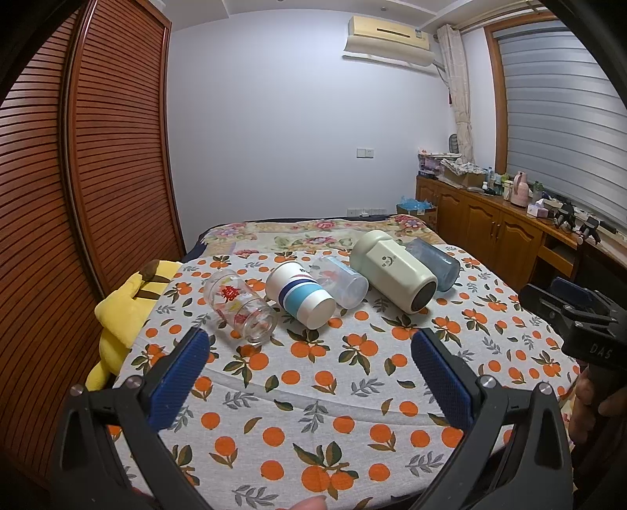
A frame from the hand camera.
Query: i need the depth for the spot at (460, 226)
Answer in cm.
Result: approximately 163.5 cm
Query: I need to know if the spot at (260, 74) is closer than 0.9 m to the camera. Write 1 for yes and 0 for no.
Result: 0
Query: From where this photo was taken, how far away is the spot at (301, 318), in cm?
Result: approximately 29.7 cm
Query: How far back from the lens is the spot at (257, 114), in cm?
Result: approximately 179.3 cm
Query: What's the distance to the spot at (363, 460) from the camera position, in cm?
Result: approximately 15.4 cm
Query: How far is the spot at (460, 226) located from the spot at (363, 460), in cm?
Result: approximately 191.5 cm
